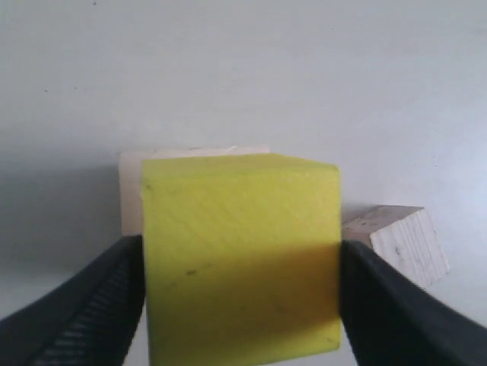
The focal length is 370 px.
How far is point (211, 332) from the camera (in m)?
0.11
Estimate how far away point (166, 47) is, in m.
0.28
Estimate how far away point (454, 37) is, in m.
0.33
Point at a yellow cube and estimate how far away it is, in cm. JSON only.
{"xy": [242, 229], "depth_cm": 10.9}
